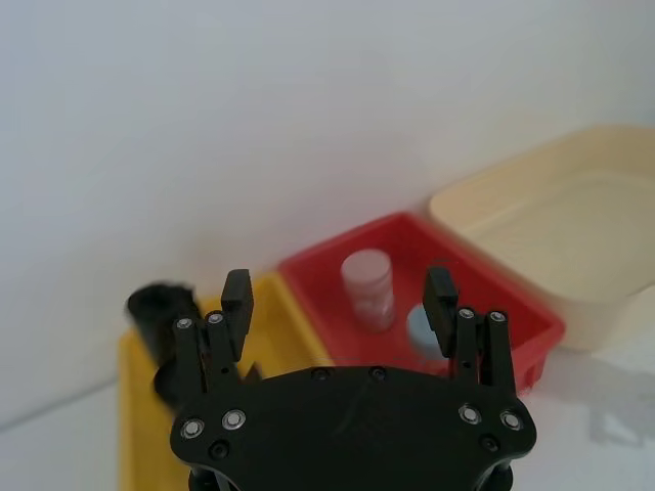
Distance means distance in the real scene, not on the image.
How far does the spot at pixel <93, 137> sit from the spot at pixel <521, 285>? roughly 41.8 centimeters
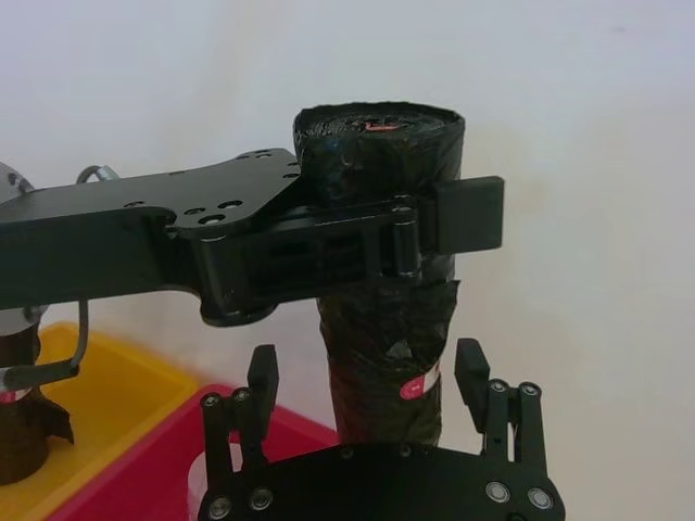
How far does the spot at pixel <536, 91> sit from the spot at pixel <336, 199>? roughly 18.3 centimeters
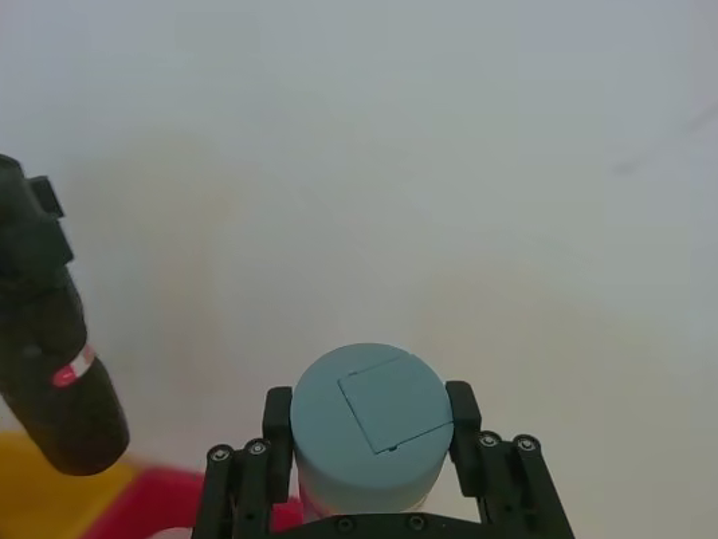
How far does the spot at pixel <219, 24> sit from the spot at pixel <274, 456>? roughly 25.7 centimeters
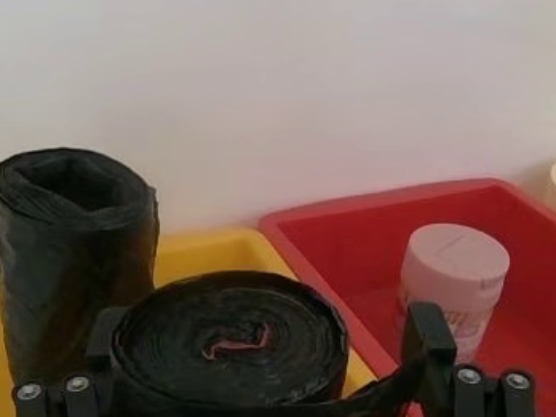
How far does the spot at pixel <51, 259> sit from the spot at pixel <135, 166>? roughly 14.9 centimeters
